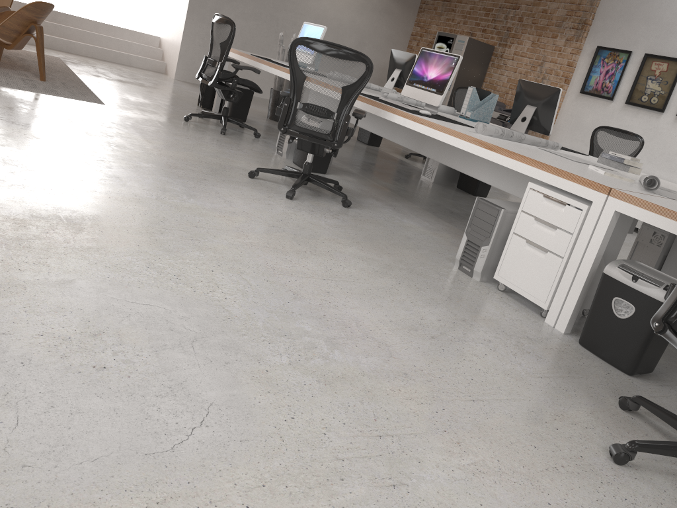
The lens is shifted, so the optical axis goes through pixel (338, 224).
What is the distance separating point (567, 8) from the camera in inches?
329

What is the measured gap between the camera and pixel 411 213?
4.68 meters

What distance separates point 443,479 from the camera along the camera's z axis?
5.34ft

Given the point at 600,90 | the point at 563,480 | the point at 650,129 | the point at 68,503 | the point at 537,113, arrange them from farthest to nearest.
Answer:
the point at 600,90 > the point at 650,129 > the point at 537,113 > the point at 563,480 > the point at 68,503

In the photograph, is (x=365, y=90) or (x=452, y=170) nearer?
(x=365, y=90)

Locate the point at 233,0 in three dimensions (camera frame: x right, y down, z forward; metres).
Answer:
(-1.65, -3.50, 9.15)

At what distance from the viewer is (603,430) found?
7.03ft

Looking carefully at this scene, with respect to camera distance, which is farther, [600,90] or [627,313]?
[600,90]

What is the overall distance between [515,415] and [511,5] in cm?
846

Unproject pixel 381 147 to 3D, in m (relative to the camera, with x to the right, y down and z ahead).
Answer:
(0.59, -1.06, 8.07)

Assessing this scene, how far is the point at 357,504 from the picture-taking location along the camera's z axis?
1.44 m

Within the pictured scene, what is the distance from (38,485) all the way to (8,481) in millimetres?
59

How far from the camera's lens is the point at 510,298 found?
3.30 metres

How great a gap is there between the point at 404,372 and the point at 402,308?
602 mm

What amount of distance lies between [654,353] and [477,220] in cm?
117

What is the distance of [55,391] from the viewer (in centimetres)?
154

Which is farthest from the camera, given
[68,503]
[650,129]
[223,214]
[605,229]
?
[650,129]

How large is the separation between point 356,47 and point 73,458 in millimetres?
10013

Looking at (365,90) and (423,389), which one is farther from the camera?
(365,90)

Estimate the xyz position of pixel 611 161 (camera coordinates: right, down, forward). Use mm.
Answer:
(2142, -491, 4600)

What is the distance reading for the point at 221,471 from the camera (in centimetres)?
143

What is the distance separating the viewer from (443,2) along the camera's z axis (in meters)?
10.5

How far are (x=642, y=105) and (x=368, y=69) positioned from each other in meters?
5.05
